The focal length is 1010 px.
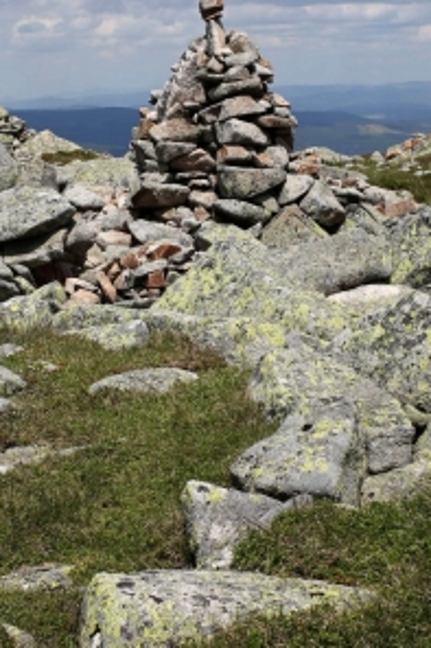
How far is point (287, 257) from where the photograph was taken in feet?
85.8

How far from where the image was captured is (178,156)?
3341 centimetres

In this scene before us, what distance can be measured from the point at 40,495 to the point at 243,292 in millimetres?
9346

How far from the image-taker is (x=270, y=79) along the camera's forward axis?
34.7 metres

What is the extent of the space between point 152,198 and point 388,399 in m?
17.8

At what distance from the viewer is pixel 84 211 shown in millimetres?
34152

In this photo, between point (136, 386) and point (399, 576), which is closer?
point (399, 576)

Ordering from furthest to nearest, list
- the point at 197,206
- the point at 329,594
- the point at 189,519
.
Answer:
the point at 197,206 → the point at 189,519 → the point at 329,594

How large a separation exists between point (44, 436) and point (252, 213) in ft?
50.4

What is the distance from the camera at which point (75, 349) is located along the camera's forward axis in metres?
21.4

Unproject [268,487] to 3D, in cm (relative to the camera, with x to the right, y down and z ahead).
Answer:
(70, 219, 1381)

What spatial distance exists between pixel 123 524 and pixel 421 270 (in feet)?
40.1

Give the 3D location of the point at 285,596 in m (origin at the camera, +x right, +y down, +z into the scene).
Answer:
(0.76, 2.95, 11.22)

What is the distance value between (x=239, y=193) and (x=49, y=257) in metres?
6.38

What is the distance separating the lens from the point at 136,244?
103 ft

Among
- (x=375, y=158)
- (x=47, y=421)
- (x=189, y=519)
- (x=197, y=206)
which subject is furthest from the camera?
(x=375, y=158)

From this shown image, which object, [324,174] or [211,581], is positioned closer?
[211,581]

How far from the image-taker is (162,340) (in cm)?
2149

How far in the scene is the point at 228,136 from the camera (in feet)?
105

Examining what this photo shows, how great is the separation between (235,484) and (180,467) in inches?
44.9

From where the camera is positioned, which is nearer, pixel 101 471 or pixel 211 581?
pixel 211 581

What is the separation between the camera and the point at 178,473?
15098 millimetres

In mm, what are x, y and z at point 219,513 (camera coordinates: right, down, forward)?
(52, 2391, 13015)
